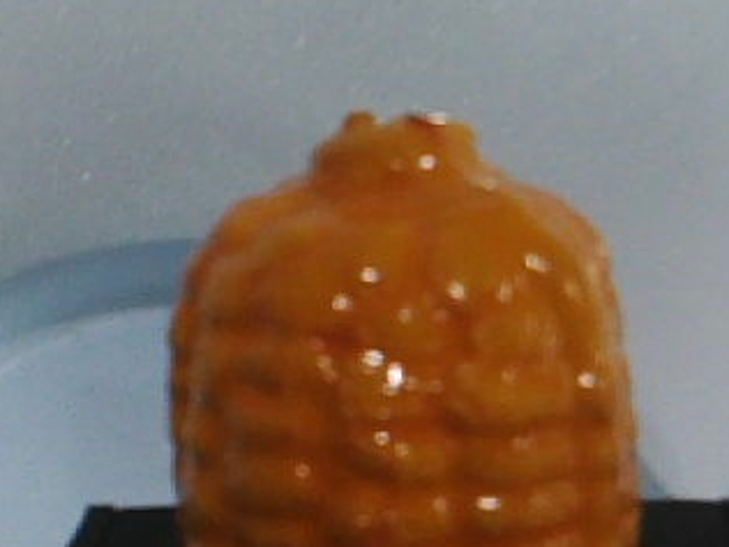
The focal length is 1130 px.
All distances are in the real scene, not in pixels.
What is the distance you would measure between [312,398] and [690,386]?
0.142 metres

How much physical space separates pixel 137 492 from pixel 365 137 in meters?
0.131

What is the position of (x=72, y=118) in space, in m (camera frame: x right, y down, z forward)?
(-0.055, -0.029, 0.217)

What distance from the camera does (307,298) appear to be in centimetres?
8.9

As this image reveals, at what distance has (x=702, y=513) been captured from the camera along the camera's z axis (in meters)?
0.109

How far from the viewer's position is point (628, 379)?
21.0cm

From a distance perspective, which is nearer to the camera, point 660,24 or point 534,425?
point 534,425

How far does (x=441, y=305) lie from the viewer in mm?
89

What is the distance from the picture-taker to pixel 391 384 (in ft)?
0.287

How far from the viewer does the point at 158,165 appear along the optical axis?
0.217m

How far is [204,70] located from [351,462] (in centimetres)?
14.3

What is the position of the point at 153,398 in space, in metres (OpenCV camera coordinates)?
(-0.039, 0.023, 0.211)

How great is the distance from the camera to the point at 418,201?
0.094 m

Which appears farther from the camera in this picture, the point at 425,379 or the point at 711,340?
the point at 711,340

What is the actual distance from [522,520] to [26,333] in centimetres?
14.3

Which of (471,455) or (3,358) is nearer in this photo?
(471,455)

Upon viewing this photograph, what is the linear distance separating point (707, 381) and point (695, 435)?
1.0 cm

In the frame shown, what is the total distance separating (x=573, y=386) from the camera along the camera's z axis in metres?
0.094

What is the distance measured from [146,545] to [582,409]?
42 mm

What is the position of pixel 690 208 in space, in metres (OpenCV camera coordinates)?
(0.062, -0.012, 0.216)

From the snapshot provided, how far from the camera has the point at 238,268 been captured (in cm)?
9.4
